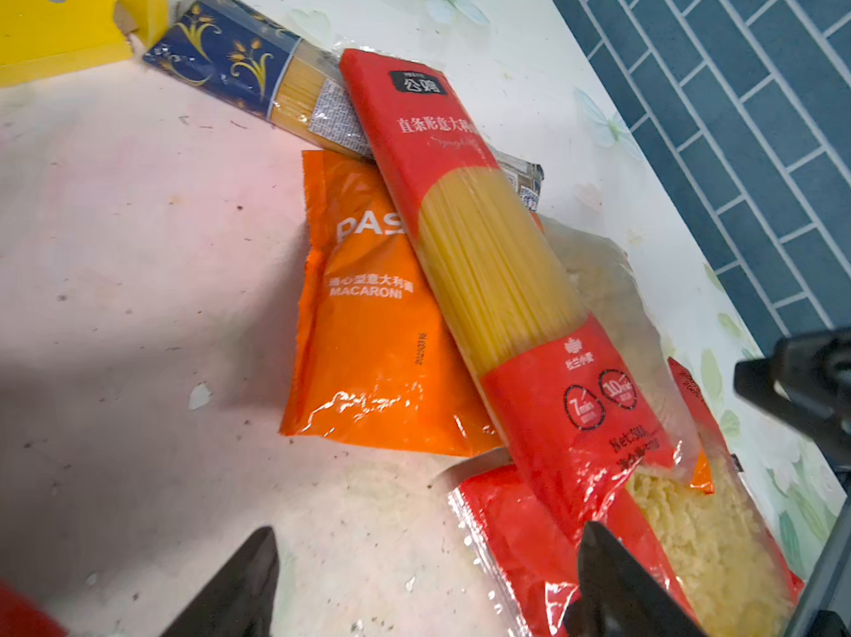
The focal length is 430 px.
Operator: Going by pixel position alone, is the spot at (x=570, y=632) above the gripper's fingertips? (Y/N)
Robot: N.
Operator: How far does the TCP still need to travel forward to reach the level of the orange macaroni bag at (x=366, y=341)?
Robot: It's 11.7 centimeters.
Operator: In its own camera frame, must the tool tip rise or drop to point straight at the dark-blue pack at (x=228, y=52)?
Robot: Head up to aim at the dark-blue pack at (x=228, y=52).
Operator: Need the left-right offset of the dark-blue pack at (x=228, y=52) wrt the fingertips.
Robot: Roughly 11.7 centimeters to the left.
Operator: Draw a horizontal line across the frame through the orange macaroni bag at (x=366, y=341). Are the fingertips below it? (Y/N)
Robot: Y.
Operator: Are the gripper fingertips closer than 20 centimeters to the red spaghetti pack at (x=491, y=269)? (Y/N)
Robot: Y
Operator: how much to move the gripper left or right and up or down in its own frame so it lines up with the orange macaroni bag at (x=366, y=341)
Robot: The sideways and vertical offset from the gripper's axis to the orange macaroni bag at (x=366, y=341) is 2.7 centimeters to the left and 2.5 centimeters down.
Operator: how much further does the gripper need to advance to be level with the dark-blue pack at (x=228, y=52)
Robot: 23.6 centimeters or so.
